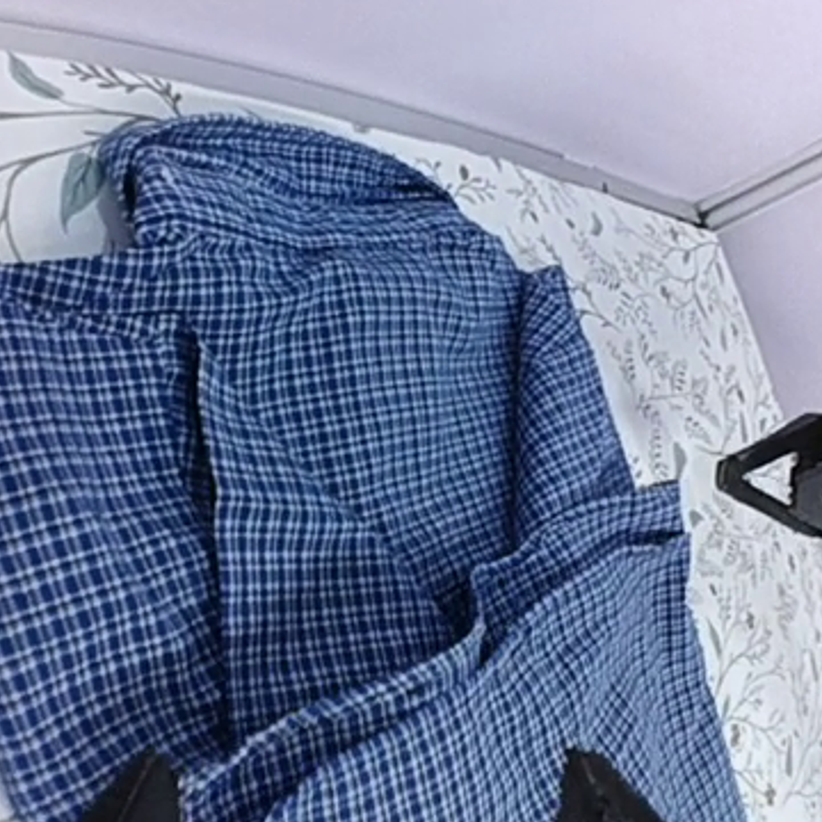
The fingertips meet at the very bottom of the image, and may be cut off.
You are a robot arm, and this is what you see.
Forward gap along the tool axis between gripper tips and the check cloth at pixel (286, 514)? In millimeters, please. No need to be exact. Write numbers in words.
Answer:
One hundred thirty-two millimetres
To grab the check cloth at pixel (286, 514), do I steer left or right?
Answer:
Left
